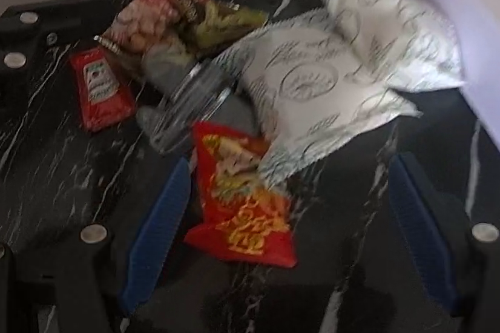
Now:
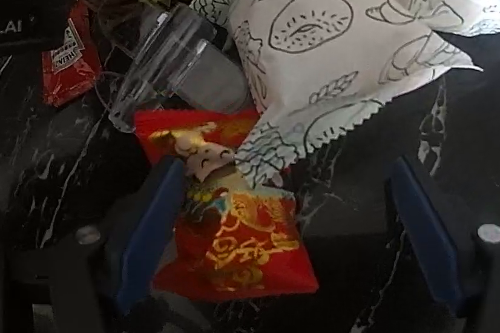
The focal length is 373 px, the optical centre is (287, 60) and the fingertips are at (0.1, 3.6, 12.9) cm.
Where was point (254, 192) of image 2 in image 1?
[269, 187]
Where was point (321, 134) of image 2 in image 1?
[312, 155]
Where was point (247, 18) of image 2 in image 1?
[262, 76]
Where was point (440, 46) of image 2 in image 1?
[393, 99]
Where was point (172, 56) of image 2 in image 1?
[201, 99]
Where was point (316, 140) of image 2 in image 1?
[309, 158]
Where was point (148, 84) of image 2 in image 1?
[183, 118]
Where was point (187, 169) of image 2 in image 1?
[222, 166]
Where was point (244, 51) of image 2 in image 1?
[259, 99]
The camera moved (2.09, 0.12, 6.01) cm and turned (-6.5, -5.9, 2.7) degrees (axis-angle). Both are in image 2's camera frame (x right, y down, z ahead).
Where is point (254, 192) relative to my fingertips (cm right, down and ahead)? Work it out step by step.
In image 1: (269, 187)
Lens distortion: small
Without the rotation = (269, 187) rotated by (6.5, 5.9, -2.7) degrees = (312, 141)
Shift in x = 312 - 254 = 58 px
Pixels from centre = 312 - 287 = 25 px
Depth = (focal length · move right - pixels from centre · move ahead) / shift = (373 · 2.09 - 25 · 6.01) / 58 = (779.57 - 150.25) / 58 = 629.32 / 58 = 10.9 cm
Right of the camera ≈ -1.0 cm
Down from the camera ≈ 4.1 cm
Offset = (right, down, depth) - fingertips = (-1.0, 4.1, 10.9) - (0.1, 3.6, 12.9) = (-1.1, 0.5, -2.0) cm
Is that point where the fingertips would close? yes
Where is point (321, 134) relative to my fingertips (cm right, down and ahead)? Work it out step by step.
In image 1: (312, 155)
Lens distortion: small
Without the rotation = (312, 155) rotated by (6.5, 5.9, -2.7) degrees = (353, 110)
Shift in x = 353 - 321 = 32 px
Pixels from centre = 353 - 287 = 66 px
Depth = (focal length · move right - pixels from centre · move ahead) / shift = (373 · 2.09 - 66 · 6.01) / 32 = (779.57 - 396.66) / 32 = 382.91 / 32 = 12.0 cm
Right of the camera = (x - centre x) · depth / focal length = (321 - 287) · 12.0 / 373 = 1.1 cm
Down from the camera = (y - centre y) · depth / focal length = (134 - 60) · 12.0 / 373 = 2.4 cm
Offset = (right, down, depth) - fingertips = (1.1, 2.4, 12.0) - (0.1, 3.6, 12.9) = (1.0, -1.2, -0.9) cm
Is that point where the fingertips would close? maybe
